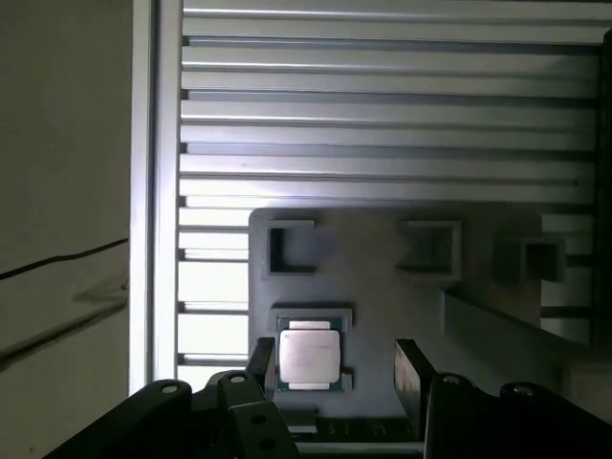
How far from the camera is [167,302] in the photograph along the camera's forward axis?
28.5 cm

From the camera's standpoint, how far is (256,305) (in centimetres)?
27.7

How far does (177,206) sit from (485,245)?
0.760 ft

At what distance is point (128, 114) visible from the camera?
3.590 ft

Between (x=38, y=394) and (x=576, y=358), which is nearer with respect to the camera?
(x=576, y=358)

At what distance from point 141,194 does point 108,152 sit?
957 mm

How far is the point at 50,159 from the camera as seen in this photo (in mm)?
1092

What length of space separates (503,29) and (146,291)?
0.33 metres

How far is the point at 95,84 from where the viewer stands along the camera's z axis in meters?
1.09

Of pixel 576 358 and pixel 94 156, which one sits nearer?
pixel 576 358

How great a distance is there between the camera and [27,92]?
1088 millimetres

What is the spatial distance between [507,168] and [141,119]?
0.28 meters

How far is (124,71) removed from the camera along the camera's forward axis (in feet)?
3.58

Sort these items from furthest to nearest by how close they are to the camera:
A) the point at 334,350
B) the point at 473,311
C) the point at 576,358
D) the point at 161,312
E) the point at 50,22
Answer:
the point at 50,22 > the point at 161,312 > the point at 334,350 > the point at 473,311 > the point at 576,358

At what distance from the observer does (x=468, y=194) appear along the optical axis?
0.28m

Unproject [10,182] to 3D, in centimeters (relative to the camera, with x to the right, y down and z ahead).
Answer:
(-86.4, -15.1, 109.1)

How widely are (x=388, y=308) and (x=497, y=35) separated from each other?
220mm

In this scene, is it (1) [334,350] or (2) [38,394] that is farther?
(2) [38,394]

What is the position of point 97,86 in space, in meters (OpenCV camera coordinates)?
(-0.612, -0.430, 1.091)

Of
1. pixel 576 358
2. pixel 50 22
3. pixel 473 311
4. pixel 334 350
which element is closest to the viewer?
pixel 576 358

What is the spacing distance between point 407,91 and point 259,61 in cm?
11.3

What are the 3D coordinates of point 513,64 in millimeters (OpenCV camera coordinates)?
(156, -127, 281)

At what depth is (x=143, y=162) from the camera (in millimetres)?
280
